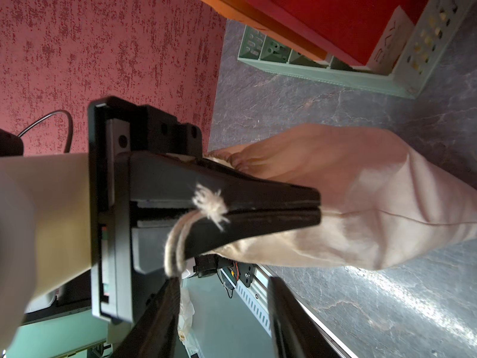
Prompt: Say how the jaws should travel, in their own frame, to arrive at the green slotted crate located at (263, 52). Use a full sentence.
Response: Measured from the fingertips in the end effector's frame, the green slotted crate located at (263, 52) lies 80 mm to the right, 112 mm up and 394 mm forward.

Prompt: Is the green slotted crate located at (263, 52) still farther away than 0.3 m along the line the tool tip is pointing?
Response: yes

